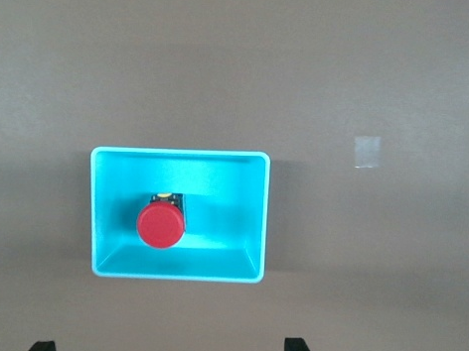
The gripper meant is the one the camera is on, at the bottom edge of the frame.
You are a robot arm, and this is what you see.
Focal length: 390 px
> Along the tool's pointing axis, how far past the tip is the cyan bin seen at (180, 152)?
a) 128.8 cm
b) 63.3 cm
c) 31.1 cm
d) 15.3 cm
d
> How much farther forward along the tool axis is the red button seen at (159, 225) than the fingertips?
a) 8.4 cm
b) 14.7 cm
b
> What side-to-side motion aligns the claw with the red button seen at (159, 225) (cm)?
2.0 cm left
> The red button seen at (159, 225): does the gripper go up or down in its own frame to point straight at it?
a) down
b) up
b
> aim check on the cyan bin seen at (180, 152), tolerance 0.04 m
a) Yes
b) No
b
